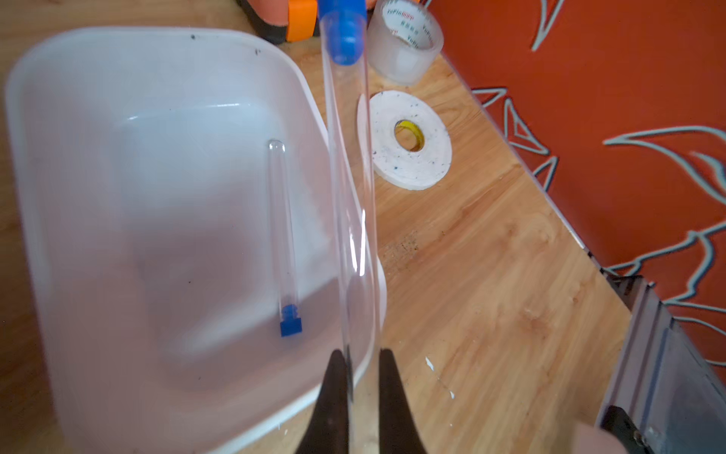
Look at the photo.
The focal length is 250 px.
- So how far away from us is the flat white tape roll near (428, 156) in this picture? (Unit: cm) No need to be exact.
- about 30 cm
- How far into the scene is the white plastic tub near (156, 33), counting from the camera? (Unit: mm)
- about 169 mm
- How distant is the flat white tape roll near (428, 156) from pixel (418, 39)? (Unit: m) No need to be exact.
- about 0.15 m
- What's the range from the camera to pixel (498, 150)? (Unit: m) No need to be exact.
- about 0.37 m
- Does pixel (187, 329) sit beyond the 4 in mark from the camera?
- yes
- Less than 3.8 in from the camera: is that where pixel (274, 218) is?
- no
